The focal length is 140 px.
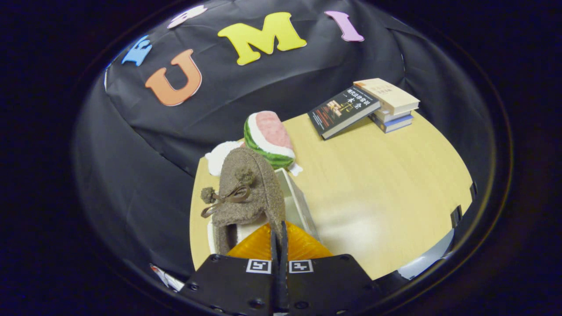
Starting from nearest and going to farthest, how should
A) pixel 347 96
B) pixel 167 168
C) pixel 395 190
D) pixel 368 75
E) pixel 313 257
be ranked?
1. pixel 313 257
2. pixel 395 190
3. pixel 347 96
4. pixel 368 75
5. pixel 167 168

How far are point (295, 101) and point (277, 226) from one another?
0.72m

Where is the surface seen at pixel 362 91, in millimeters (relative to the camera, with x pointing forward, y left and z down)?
(439, -307, -314)

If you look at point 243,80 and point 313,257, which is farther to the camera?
point 243,80

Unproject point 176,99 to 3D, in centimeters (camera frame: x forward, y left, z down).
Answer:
(50.6, 57.5, -36.7)

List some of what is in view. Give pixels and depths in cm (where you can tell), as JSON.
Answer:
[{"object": "fuzzy brown shoe", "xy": [246, 193]}, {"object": "box", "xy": [298, 202]}, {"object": "worktop", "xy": [373, 184], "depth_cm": 34.0}]

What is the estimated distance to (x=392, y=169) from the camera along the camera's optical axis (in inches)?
13.36

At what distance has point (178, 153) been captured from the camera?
0.74 metres

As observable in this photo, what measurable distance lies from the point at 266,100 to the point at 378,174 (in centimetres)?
62.6

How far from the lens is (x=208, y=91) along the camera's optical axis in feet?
1.78

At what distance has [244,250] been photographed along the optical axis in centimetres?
8.0

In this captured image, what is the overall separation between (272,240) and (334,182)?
330mm

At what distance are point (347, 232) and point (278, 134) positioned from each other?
38.2 cm

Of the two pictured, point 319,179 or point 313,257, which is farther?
point 319,179

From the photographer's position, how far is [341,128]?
1.532ft

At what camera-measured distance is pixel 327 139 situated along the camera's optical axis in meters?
0.51

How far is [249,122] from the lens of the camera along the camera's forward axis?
47.1 centimetres

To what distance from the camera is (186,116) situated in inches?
23.51
